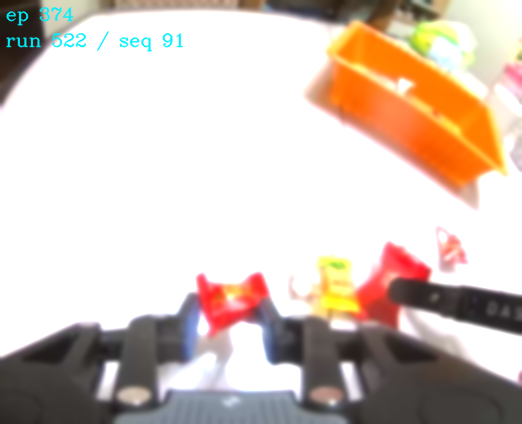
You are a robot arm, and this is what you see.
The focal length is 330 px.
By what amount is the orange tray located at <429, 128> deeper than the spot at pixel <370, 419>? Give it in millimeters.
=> 305 mm
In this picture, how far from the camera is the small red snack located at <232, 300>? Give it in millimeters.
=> 150 mm
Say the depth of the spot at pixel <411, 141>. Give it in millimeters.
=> 389 mm
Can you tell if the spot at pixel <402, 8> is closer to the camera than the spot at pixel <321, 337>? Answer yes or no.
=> No
